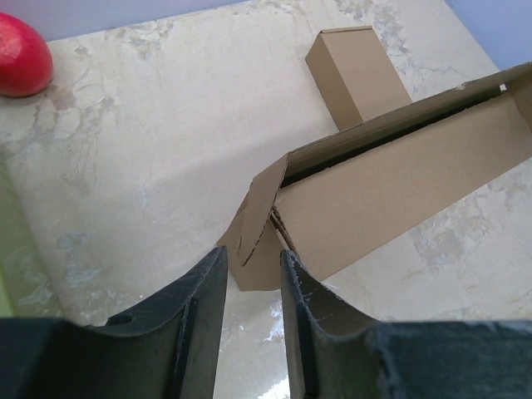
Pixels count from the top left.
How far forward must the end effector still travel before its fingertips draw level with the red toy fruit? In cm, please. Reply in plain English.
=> The red toy fruit lies ahead of the gripper tips, along the gripper axis, by 23.8 cm.
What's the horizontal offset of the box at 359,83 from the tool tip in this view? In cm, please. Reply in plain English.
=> Laterally, the box at 359,83 lies away from the gripper tips by 12.7 cm right.
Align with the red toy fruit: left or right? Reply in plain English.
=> Relative to the end effector, the red toy fruit falls on the left.
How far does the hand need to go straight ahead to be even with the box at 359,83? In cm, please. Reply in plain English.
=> Moving straight along its axis, the tool tip reaches the level of the box at 359,83 after 32.0 cm.
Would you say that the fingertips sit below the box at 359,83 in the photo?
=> Yes.
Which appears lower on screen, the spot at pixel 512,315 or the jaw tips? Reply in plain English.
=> The spot at pixel 512,315 is lower in the photo.
